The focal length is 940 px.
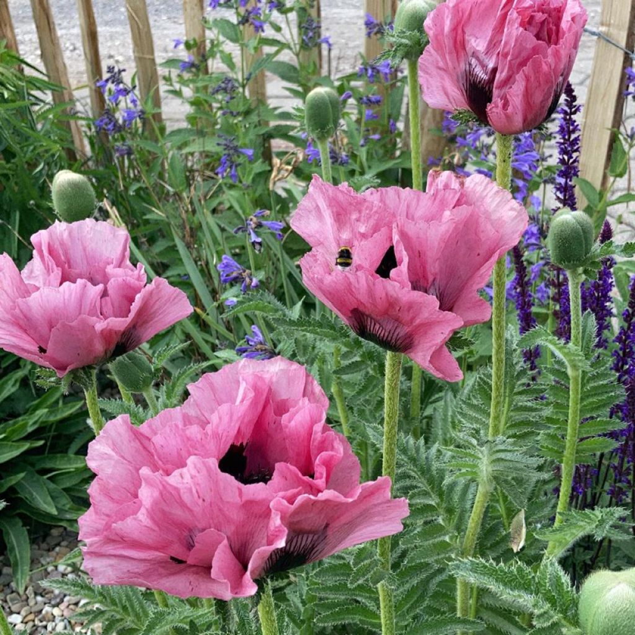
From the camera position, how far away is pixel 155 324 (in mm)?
1029

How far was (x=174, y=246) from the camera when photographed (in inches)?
127

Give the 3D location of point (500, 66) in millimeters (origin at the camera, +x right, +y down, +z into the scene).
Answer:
(201, -276, 1035)

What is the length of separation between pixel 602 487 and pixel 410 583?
0.70 m

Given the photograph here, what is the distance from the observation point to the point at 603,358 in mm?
1479

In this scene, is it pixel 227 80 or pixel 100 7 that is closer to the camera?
pixel 227 80

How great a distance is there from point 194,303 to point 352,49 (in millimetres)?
3864

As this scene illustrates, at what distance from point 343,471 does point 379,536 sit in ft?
0.19

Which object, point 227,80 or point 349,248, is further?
point 227,80

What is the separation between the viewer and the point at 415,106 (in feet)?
4.63

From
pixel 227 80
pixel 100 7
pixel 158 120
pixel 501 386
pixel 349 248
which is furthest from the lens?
pixel 100 7

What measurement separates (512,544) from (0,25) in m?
2.87

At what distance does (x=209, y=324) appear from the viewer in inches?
101

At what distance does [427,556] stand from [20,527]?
5.48 feet

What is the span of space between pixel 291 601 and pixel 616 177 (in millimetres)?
1496

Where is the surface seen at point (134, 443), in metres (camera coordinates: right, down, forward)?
(-0.14, 0.10, 0.74)

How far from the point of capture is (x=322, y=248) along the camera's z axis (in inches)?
34.3

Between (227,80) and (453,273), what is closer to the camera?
(453,273)

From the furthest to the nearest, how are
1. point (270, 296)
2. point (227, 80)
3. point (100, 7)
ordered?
point (100, 7), point (227, 80), point (270, 296)

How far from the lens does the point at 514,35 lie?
3.35 feet

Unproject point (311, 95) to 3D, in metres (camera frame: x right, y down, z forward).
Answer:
(-0.01, -0.37, 1.59)

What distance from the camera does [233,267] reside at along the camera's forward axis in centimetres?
193

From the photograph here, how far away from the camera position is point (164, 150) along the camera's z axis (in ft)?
10.5
